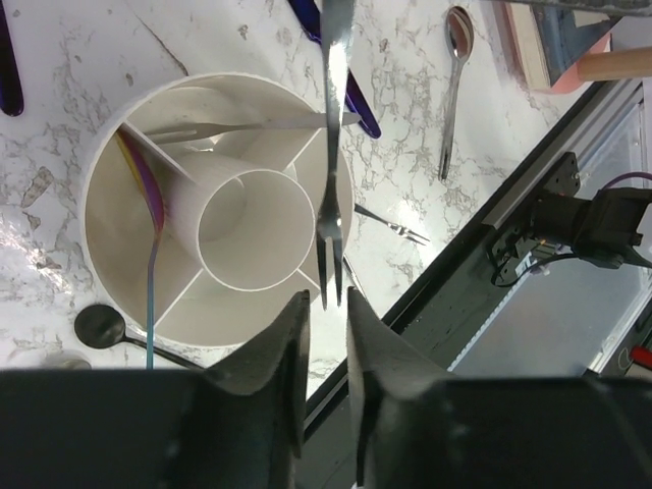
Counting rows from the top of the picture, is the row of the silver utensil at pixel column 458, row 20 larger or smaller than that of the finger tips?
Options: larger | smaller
smaller
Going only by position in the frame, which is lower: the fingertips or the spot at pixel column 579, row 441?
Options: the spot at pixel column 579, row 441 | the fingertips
the spot at pixel column 579, row 441
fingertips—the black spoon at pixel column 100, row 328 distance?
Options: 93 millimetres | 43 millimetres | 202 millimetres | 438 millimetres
202 millimetres
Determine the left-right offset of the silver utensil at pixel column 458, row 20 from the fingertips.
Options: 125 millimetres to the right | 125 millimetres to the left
125 millimetres to the right
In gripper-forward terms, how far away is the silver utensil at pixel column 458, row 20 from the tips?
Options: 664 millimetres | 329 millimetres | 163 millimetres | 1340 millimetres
329 millimetres
